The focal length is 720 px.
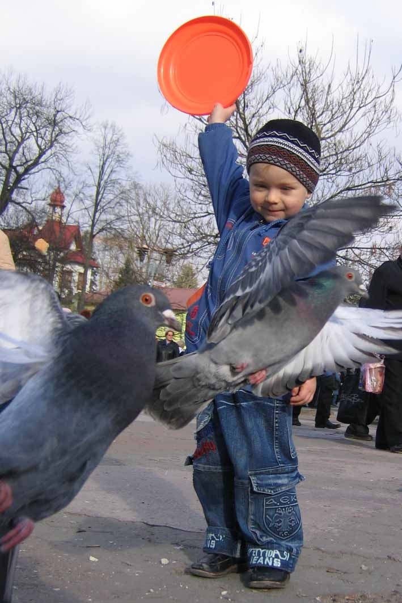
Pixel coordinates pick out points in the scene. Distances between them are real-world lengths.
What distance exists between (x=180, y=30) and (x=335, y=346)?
1836 millimetres

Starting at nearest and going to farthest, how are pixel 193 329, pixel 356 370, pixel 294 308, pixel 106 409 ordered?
pixel 106 409 < pixel 294 308 < pixel 193 329 < pixel 356 370

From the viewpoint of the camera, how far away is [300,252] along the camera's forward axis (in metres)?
2.41

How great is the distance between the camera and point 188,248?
19.2m

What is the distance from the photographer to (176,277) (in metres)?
39.6

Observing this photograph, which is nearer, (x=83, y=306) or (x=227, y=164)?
(x=227, y=164)

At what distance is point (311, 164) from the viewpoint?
10.9 feet

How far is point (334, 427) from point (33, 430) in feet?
32.2

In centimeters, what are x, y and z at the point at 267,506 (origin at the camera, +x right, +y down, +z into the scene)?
(29, 91, 320)

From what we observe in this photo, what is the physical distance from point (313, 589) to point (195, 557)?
0.64m

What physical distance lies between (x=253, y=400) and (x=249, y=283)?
823 mm

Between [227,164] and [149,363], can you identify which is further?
[227,164]

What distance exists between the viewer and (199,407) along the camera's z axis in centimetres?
290

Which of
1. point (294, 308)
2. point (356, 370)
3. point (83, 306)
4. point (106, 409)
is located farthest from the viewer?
point (83, 306)

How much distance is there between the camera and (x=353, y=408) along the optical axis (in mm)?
9336

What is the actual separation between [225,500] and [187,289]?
160 ft

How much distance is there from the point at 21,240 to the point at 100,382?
108ft

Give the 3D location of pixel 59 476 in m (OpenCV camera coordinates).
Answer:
(-0.42, 0.52, 2.14)

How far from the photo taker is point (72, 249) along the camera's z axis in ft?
137

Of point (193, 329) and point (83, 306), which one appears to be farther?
point (83, 306)

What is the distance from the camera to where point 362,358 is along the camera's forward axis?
3.28 m

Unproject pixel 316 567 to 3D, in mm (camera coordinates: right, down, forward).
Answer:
(559, 1285, 3504)

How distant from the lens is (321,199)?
57.8 ft
